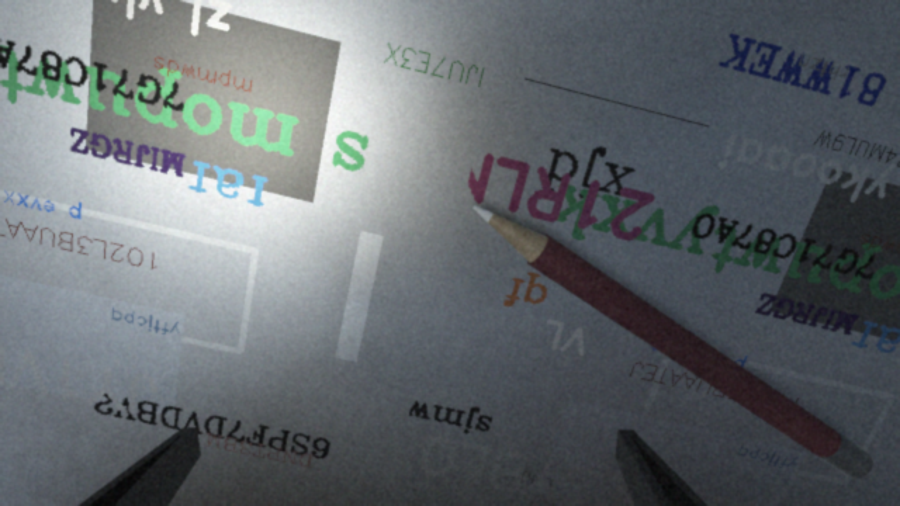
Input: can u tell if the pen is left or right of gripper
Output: right
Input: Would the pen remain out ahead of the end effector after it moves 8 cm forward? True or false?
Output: false
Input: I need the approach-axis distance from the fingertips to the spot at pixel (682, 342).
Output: about 4.7 cm
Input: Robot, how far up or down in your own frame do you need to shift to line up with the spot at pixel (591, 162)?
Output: up: 4.7 cm
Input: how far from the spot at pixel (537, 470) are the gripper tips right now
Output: about 8.3 cm
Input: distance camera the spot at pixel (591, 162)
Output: about 13.9 cm
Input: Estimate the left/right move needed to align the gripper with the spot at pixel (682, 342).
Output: right: 7.2 cm
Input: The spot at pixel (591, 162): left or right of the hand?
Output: right
